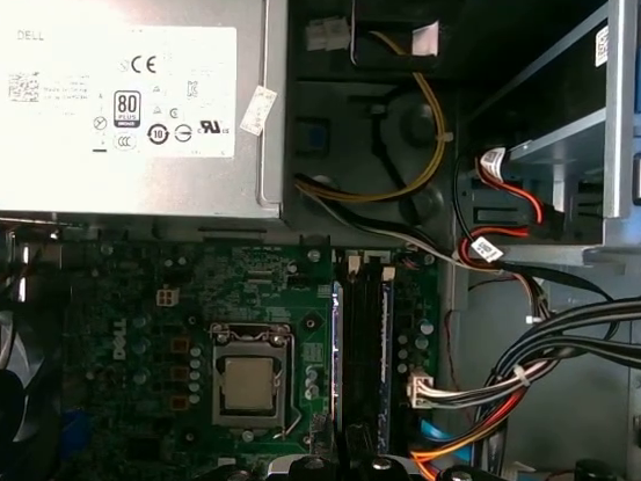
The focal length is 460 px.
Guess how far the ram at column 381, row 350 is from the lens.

The depth is 27.5cm.

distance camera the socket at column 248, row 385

The socket at column 248, row 385 sits about 28.1cm away.

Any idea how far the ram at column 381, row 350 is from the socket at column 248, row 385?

Straight line: 8.5cm.

